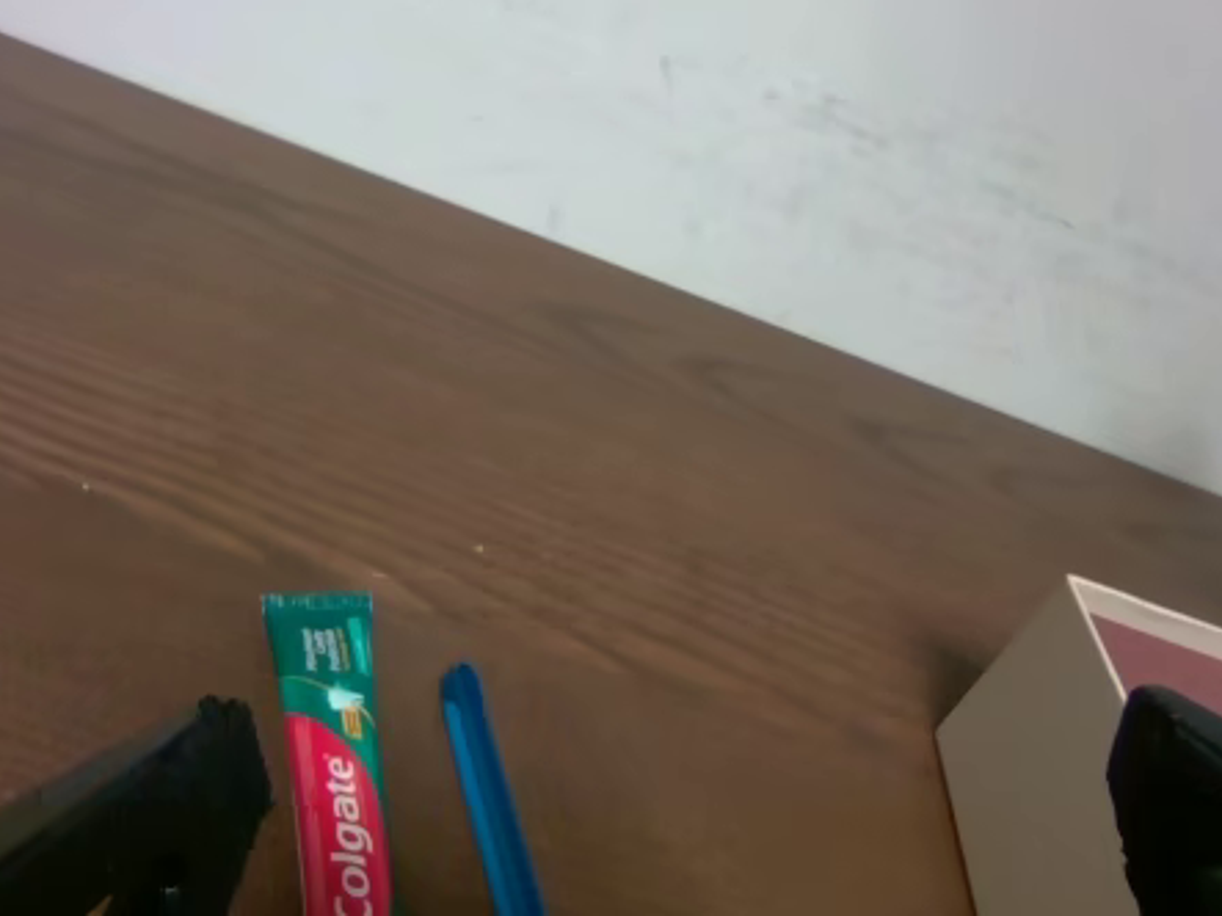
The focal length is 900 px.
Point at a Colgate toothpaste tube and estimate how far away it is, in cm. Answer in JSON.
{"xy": [318, 624], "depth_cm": 28.3}
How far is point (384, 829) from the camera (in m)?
0.24
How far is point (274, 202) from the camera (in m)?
0.51
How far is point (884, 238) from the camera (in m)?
0.60
